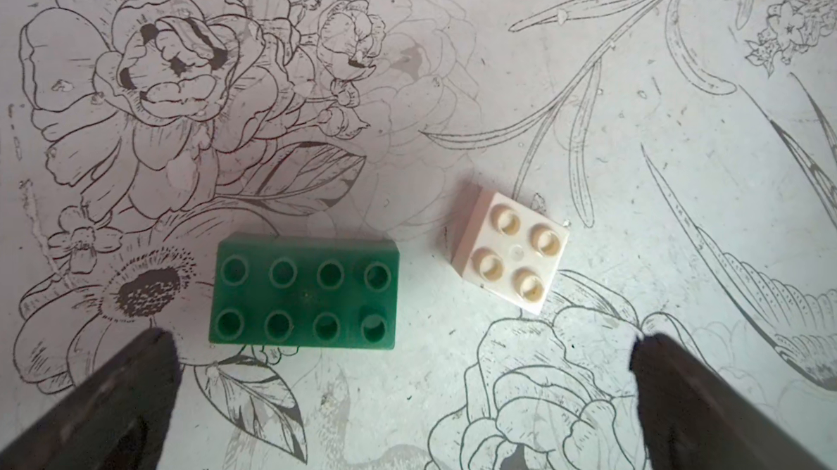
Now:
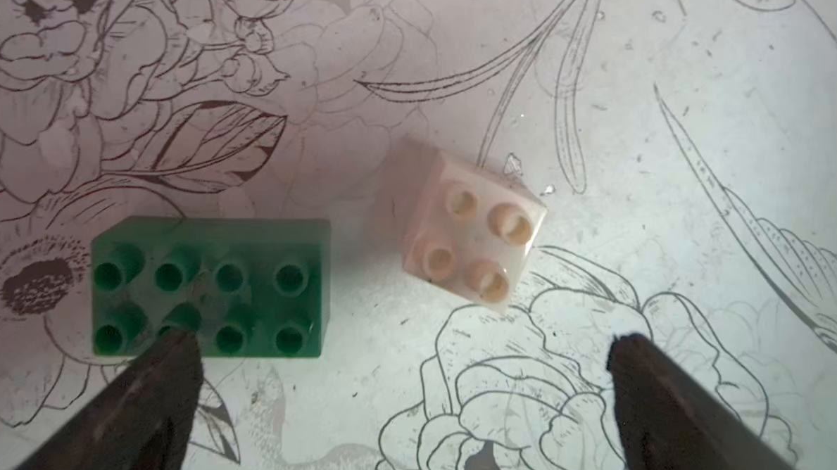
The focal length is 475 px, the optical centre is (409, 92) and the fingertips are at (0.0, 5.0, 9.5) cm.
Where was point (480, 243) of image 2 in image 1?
[522, 255]
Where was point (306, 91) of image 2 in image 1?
[382, 138]
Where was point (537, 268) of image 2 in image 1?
[558, 288]
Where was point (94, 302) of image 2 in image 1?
[215, 294]
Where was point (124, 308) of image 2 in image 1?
[239, 301]
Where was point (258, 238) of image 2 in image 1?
[350, 247]
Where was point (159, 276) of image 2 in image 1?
[274, 272]
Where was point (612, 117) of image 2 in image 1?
[611, 168]
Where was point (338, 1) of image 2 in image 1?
[409, 71]
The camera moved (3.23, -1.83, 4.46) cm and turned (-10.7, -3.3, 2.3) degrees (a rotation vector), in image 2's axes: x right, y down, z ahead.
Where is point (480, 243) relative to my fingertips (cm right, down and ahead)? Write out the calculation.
Match in image 1: (522, 255)
Lens distortion: small
With the camera's turn undone = (522, 255) rotated by (10.7, 3.3, -2.3) degrees = (550, 158)
Disparity in y = 158 - 243 = -85 px
Pixels from centre = 158 - 92 = 66 px
Depth = (focal length · move down - pixels from centre · move ahead) / disparity = (475 · (-1.83) - 66 · 4.46) / (-85) = (-869.25 - 294.36) / (-85) = -1163.61 / (-85) = 13.7 cm
Right of the camera ≈ 2.0 cm
Down from the camera ≈ 4.1 cm
From the fingertips = (right, down, depth) - fingertips = (2.0, 4.1, 13.7) - (0.0, 5.0, 9.5) = (2.0, -0.9, 4.2) cm
Would the fingertips close on that exact spot? no
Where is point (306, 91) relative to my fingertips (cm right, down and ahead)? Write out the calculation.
Match in image 1: (382, 138)
Lens distortion: small
With the camera's turn undone = (382, 138) rotated by (10.7, 3.3, -2.3) degrees = (410, 50)
Disparity in x = 410 - 306 = 104 px
Pixels from centre = 410 - 409 = 1 px
Depth = (focal length · move right - pixels from centre · move ahead) / disparity = (475 · 3.23 - 1 · 4.46) / 104 = (1534.25 - 4.46) / 104 = 1529.79 / 104 = 14.7 cm
Right of the camera = (x - centre x) · depth / focal length = (306 - 409) · 14.7 / 475 = -3.2 cm
Down from the camera = (y - centre y) · depth / focal length = (91 - 92) · 14.7 / 475 = 0.0 cm
From the fingertips = (right, down, depth) - fingertips = (-3.2, 0.0, 14.7) - (0.0, 5.0, 9.5) = (-3.2, -5.0, 5.2) cm
Would the fingertips close on that exact spot? no
